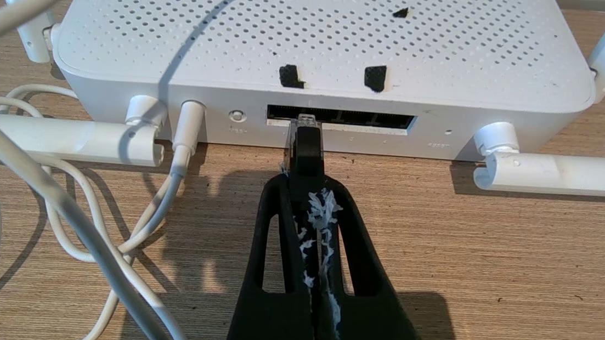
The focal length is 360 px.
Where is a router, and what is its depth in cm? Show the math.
Pixel: (411, 72)
Endpoints: (67, 80), (593, 80)
Size in pixels = 593 − 67 = 526 px
Physical size ≈ 19.3 cm
Distance = focal length × physical size / size in pixels = 360 × 19.3 / 526 = 13.2 cm
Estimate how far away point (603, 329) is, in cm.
12.4
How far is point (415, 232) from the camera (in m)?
0.137
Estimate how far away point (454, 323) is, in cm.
12.3
